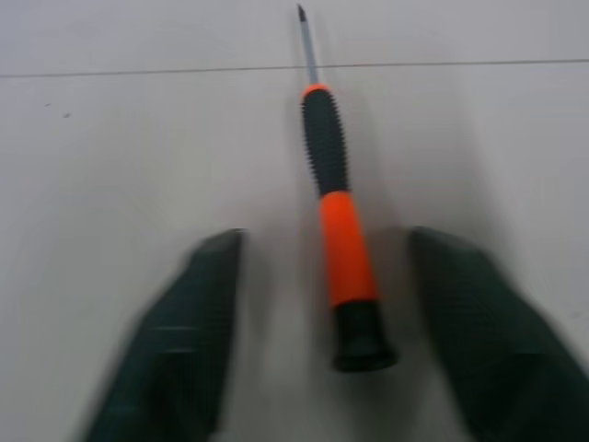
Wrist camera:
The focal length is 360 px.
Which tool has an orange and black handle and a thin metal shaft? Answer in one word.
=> Screwdriver
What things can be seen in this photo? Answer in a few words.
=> Screwdriver, pale surface, two dark gripper fingers
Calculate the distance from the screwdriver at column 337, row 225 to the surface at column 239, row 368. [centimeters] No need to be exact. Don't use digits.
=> four centimetres
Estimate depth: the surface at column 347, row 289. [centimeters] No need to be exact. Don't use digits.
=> nine centimetres
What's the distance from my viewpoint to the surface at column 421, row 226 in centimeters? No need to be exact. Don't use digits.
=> ten centimetres
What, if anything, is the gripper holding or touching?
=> The gripper doesn't appear to be holding anything; its open fingers are on either side of a screwdriver's handle.
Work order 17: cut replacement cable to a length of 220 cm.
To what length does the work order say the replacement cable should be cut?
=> The replacement cable should be cut to 220 cm.
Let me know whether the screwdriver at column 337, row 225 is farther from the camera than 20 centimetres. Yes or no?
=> no
